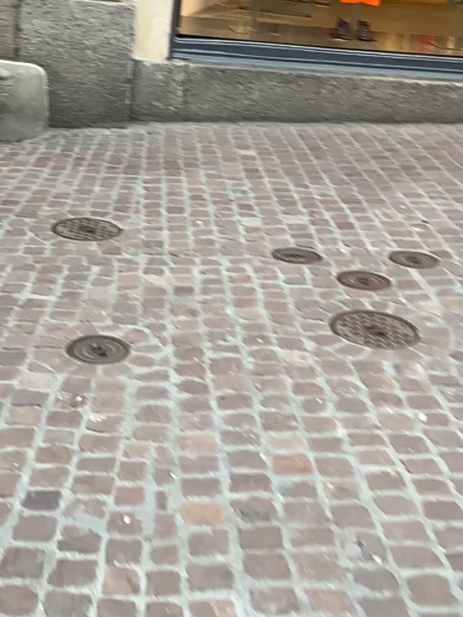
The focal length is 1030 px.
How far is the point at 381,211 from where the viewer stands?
4.66 metres

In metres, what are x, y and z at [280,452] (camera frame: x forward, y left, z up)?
(2.72, -0.12, -0.37)

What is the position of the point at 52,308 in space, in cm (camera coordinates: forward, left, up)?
(352, 61, 0)

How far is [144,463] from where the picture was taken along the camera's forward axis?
263cm

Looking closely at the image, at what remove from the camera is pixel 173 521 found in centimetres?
241

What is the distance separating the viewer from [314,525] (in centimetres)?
243

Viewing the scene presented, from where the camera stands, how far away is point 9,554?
7.36 feet

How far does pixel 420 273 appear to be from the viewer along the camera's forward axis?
3993 mm

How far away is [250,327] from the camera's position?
347 cm

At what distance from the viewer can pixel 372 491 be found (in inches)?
101

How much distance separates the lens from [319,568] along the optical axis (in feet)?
7.49
